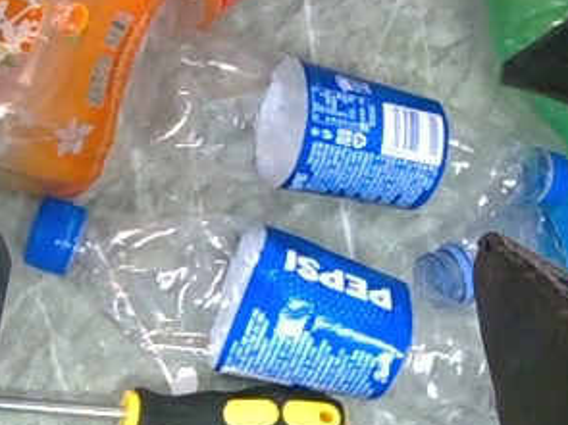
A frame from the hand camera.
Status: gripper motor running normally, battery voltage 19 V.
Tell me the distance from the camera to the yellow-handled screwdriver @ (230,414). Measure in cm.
Approximately 36 cm.
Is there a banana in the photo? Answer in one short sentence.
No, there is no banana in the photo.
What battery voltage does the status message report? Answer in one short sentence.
The reported battery voltage is 19 V.
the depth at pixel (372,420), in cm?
Roughly 42 cm.
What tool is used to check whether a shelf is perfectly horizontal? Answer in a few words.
A spirit level.
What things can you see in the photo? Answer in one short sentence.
I can see clear plastic bottles with blue labels, a black and yellow screwdriver, an orange plastic package, something green at the edge, and dark gripper fingers.
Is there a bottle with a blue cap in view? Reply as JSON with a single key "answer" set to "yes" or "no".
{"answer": "yes"}
